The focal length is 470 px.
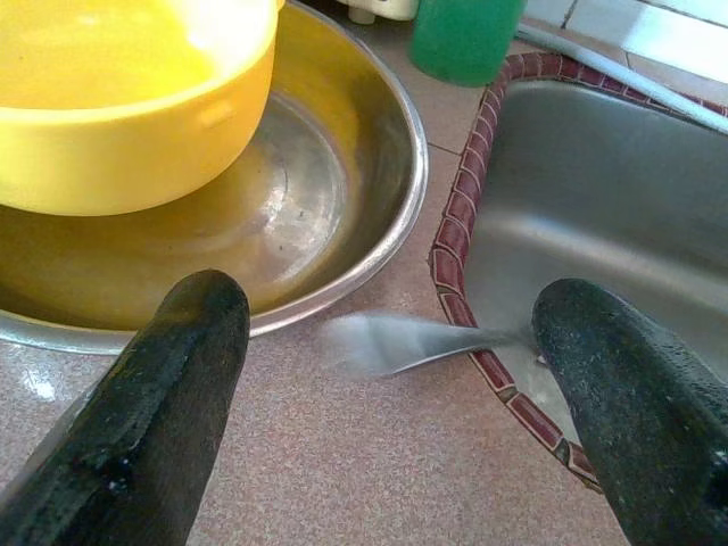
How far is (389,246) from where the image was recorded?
0.142 m

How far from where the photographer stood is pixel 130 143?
0.343 feet

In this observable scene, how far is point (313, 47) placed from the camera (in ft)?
0.616

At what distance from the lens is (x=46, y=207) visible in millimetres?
116

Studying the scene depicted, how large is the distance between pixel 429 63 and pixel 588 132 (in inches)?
6.61

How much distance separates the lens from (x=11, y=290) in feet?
0.433

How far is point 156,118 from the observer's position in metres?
0.104

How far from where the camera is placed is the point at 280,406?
0.129 metres

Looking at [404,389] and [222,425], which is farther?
[404,389]

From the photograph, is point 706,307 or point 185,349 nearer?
point 185,349

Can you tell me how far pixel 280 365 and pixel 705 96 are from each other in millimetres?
410

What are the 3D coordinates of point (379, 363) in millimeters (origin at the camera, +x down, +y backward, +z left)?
(28, -143, -5)

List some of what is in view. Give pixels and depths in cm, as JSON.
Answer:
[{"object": "fork", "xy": [398, 339], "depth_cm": 15.0}]

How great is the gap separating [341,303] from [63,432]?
10.1 centimetres

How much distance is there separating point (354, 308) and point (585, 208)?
13.09 inches

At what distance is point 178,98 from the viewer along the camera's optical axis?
105 millimetres

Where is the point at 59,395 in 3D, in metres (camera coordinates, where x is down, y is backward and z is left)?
(0.032, -0.121, 0.081)

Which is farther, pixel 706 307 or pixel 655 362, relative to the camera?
pixel 706 307
